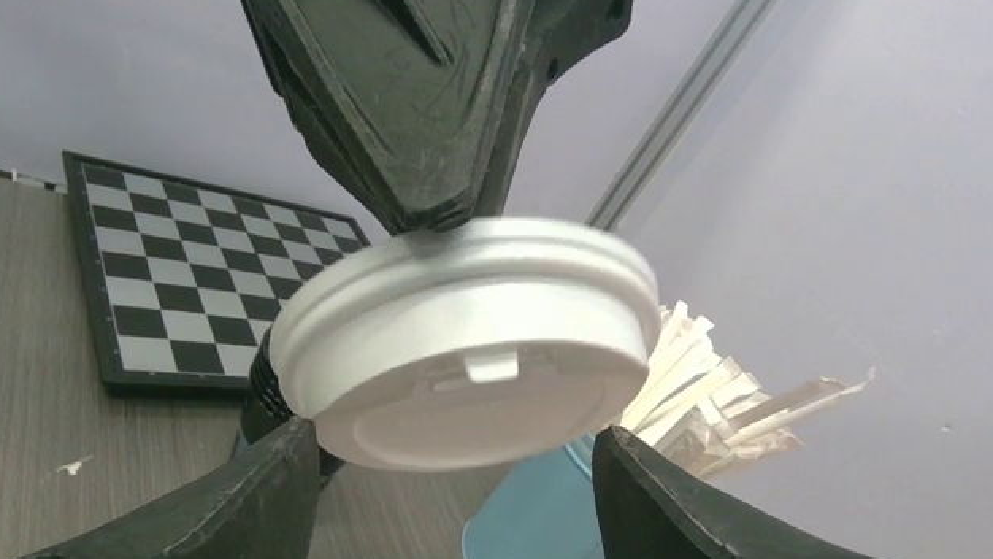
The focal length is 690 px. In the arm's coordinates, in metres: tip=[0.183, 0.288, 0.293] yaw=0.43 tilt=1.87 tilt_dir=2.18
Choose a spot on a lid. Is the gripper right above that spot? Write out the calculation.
Lid: at (463, 340)
Spot straight below the gripper: (453, 441)
Gap right in the image ≈ -0.015 m
Gap up in the image ≈ -0.017 m, ignoring height (the point only appears above the landing spot because of the viewpoint)
Image right, in the arm's axes = (cos(yaw), sin(yaw)) = (cos(0.43), sin(0.43)) = (0.909, 0.417)
Image up, in the arm's axes = (-sin(yaw), cos(yaw)) = (-0.417, 0.909)
Move = gap right × image right + gap up × image up = -0.015 × (0.909, 0.417) + (-0.017) × (-0.417, 0.909) = (-0.007, -0.022) m
New position = tip + move = (0.183, 0.288) + (-0.007, -0.022) = (0.176, 0.266) m
Length of the move = √((-0.007)² + (-0.022)²) = 0.023 m
Lined up (within 0.02 m)? 0.023 ≥ 0.02, so no
